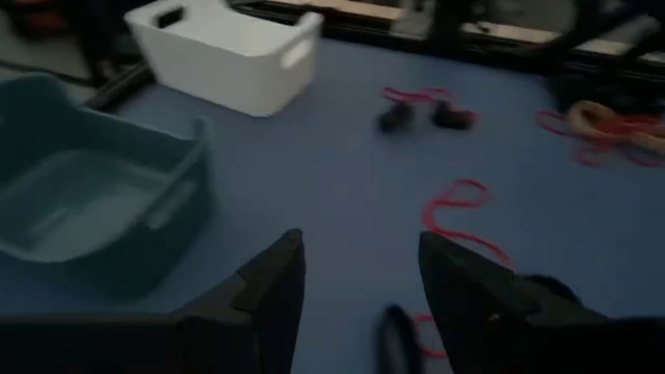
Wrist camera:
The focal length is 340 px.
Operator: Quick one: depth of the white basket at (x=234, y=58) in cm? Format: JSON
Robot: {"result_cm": 33.9}
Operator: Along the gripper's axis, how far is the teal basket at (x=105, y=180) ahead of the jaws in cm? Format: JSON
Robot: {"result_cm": 20.4}
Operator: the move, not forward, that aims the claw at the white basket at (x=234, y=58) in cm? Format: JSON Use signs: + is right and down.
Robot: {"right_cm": -11.3, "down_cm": -6.5}
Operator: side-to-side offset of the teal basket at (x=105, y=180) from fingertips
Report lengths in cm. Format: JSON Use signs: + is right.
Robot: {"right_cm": -22.9}
